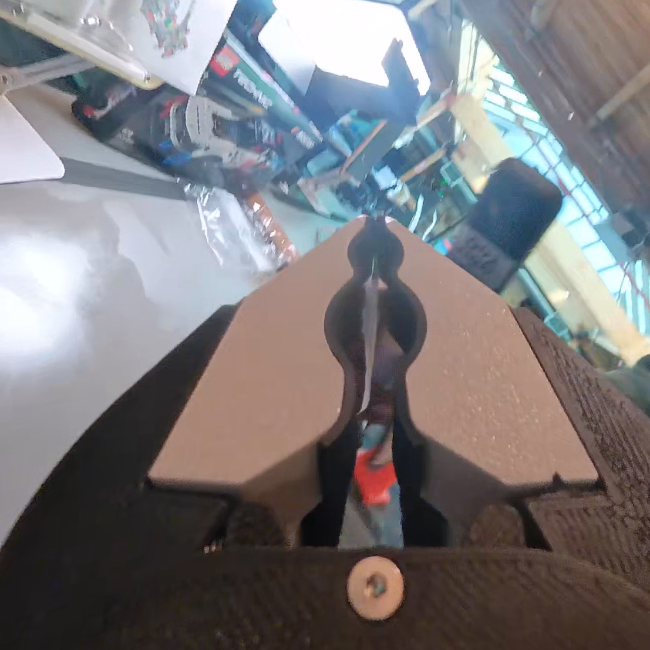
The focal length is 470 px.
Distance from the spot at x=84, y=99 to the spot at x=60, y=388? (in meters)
0.499 meters.
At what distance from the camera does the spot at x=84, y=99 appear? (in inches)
28.8 inches.
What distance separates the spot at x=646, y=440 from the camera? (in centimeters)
6.8 centimeters.
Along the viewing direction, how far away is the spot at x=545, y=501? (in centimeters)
6.3 centimeters.
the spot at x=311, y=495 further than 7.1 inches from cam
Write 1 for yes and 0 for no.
0
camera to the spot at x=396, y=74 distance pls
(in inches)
29.1 inches.
